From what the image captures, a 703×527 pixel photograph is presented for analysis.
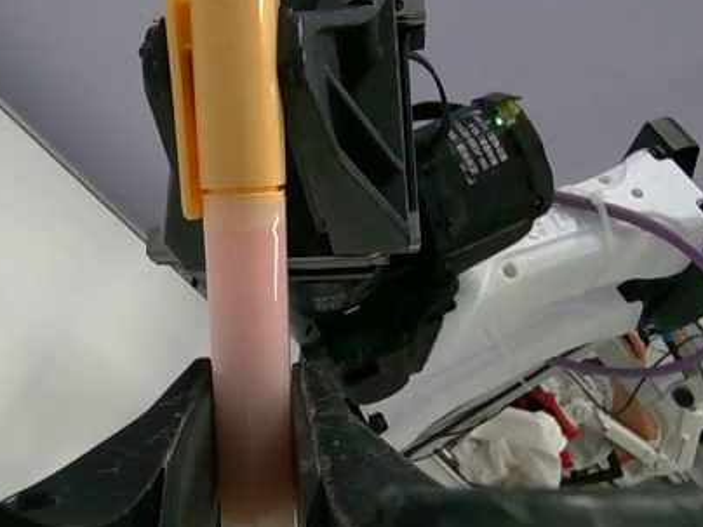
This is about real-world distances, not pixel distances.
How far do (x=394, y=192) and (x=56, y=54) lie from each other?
0.59 metres

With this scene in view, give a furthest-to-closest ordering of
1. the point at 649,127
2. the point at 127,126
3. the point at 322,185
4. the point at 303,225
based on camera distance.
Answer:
the point at 127,126 > the point at 649,127 > the point at 303,225 > the point at 322,185

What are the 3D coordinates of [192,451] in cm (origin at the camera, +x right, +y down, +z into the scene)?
(-2.2, 2.5, 8.9)

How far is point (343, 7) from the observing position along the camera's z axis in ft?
0.62

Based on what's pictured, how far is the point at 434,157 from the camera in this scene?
27.7 centimetres

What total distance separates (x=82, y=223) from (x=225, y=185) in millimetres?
550

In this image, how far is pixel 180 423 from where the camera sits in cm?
10.0

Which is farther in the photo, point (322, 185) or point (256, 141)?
point (322, 185)

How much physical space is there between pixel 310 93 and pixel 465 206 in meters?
0.17

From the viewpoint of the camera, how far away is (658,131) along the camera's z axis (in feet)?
1.38

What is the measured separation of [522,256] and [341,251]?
20.5 cm

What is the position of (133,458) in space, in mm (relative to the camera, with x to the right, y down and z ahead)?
(-29, 26, 86)

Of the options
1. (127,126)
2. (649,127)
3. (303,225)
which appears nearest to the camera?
(303,225)

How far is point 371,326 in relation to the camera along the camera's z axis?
0.31 metres

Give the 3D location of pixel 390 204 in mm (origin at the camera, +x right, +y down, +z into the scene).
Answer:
(9, -14, 167)

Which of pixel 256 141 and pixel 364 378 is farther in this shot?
pixel 364 378

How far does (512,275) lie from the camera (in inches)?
14.15

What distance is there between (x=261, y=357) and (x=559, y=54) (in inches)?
25.08

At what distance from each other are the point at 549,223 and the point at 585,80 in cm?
36.8

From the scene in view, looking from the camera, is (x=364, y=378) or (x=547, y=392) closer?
(x=364, y=378)

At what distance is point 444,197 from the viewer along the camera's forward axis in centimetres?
27.5

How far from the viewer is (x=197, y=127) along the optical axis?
0.372 feet

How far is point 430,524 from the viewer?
1.32 inches
